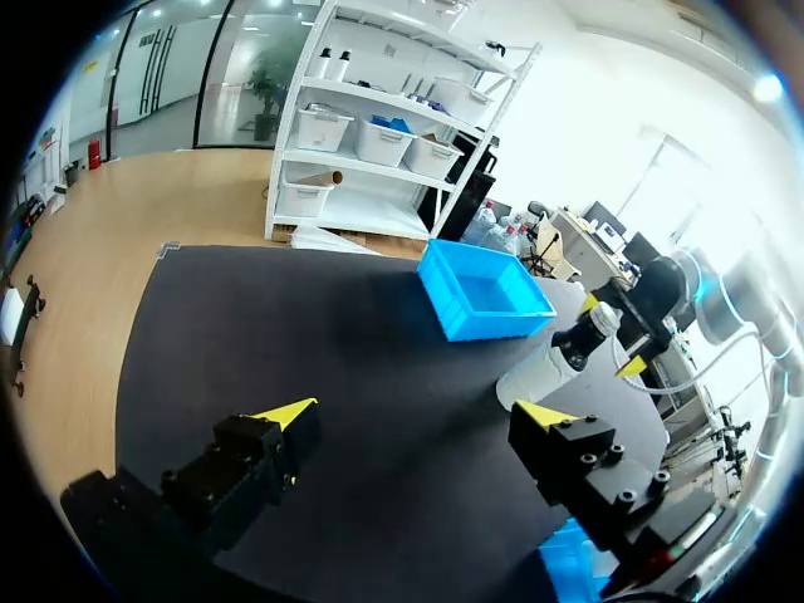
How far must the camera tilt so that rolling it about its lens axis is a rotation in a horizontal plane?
49 deg.

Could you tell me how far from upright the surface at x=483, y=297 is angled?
88 deg.

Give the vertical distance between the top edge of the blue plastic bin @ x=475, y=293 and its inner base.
0.069 metres.

